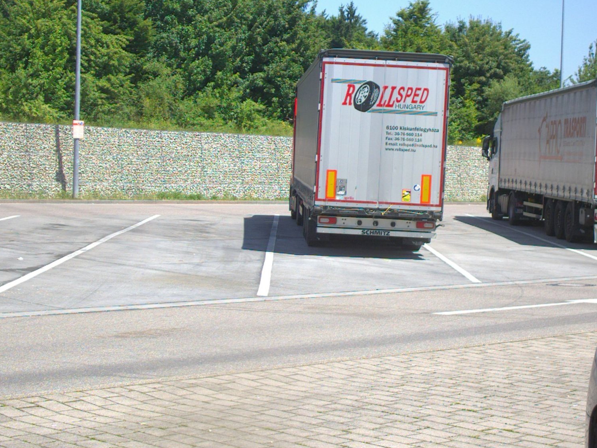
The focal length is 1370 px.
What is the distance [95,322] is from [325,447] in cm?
794

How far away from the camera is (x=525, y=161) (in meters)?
43.1

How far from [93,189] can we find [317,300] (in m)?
31.3

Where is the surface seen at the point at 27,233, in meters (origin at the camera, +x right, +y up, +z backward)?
(-5.82, -0.21, -29.30)

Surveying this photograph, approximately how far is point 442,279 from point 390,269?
4.66 ft

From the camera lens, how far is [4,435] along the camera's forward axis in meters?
7.53

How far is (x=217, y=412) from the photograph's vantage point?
27.4 feet

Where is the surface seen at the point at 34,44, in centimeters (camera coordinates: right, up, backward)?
(-1005, 676, -5188)

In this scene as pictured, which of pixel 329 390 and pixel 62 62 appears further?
pixel 62 62

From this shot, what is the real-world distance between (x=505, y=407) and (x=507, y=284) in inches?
536

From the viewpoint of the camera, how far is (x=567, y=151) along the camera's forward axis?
120 ft

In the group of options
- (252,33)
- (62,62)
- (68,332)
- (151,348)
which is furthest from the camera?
(252,33)

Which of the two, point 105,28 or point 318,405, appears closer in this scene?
point 318,405

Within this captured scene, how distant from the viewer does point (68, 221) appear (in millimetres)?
34553

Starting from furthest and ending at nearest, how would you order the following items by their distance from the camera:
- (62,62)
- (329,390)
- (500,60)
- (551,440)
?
(500,60), (62,62), (329,390), (551,440)

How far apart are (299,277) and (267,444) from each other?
14561 millimetres

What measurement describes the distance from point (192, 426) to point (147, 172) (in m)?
43.2

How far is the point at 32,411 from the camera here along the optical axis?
8.04 metres

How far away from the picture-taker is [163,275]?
21.4 m

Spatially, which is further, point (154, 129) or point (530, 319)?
point (154, 129)

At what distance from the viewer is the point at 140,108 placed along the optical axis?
53.3 m

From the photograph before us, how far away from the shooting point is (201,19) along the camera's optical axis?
57526 mm

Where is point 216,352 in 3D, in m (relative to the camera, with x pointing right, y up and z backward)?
(-0.73, -1.14, -12.26)
